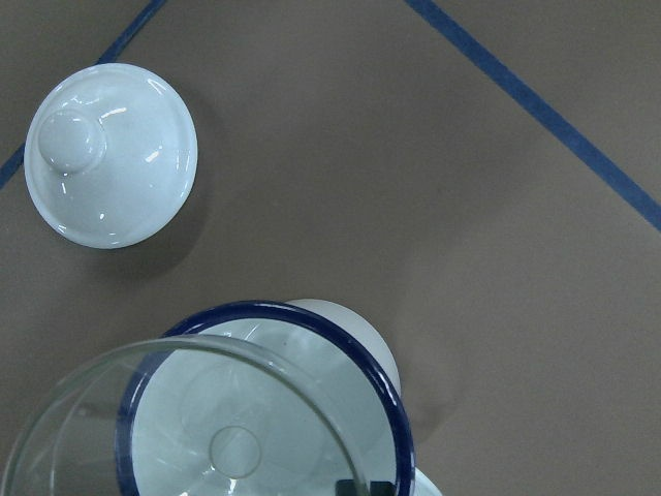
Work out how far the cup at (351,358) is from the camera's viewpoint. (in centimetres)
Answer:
17.8 cm.
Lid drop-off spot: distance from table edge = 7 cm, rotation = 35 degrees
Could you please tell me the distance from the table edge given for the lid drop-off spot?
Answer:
The given distance from the table edge is 7 cm.
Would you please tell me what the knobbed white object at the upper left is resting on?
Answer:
It is resting on the brownish-grey surface, next to a blue line.
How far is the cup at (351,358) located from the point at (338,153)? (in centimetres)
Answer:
13.2 cm.
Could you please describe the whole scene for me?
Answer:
A white, glossy lid-like object with a round knob lies on a brownish-grey surface marked with blue lines. Nearer the camera is a round white dish or cup with a dark blue rim, partly seen through a clear, round-rimmed object. Parts of other white objects show from behind the blue-rimmed one.
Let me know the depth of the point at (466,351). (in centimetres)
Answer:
25.5 cm.
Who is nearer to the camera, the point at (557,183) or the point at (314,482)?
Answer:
The point at (314,482).
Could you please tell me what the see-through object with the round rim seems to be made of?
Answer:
It seems to be made of clear glass or plastic.
